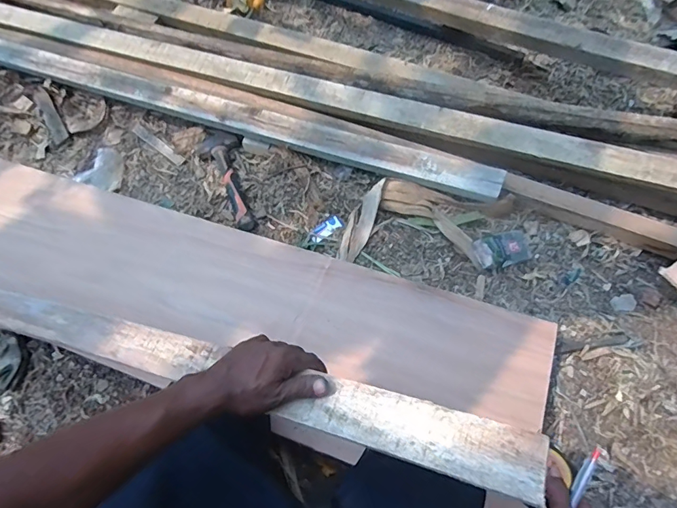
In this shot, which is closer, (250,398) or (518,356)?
(250,398)

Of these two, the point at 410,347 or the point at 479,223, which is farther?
the point at 479,223

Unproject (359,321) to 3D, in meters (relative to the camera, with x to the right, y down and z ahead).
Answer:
(0.038, 0.122, 0.781)

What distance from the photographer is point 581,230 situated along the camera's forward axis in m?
0.88

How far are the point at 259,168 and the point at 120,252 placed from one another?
0.35 meters

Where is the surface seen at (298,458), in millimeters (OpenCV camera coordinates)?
(-66, 342, 714)

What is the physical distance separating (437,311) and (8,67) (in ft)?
4.27

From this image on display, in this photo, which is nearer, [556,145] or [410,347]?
[410,347]

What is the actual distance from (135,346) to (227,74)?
71.4 centimetres

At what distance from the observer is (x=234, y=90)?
105.4 centimetres

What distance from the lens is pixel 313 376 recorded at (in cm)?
46.1

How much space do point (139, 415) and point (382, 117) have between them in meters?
0.76

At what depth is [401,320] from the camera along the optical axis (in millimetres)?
772

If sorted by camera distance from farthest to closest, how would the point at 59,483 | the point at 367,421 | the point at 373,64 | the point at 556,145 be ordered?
the point at 373,64 > the point at 556,145 > the point at 367,421 > the point at 59,483

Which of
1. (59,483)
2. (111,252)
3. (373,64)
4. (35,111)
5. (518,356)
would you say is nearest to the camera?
(59,483)

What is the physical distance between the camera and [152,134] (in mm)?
1106

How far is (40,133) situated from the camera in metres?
1.16

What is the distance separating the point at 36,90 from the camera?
1.16 metres

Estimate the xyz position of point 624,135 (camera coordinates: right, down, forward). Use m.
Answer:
(0.582, -0.240, 0.892)

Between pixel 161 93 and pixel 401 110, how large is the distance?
57.1 cm

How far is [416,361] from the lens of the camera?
73.8 centimetres

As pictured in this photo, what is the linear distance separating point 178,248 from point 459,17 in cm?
82.4

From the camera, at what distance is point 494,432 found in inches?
15.41
